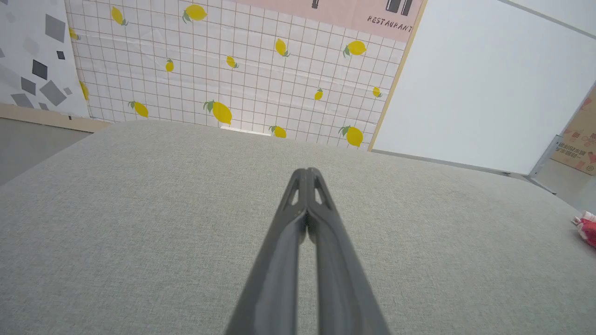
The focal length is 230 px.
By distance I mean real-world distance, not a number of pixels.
spatial distance point 291,122 to point 413,205 = 706 mm
point 523,112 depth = 1129 mm
point 140,130 camera depth = 427 mm
point 502,109 z distance from camera = 1120 mm
point 56,173 distance from viewpoint = 291 mm
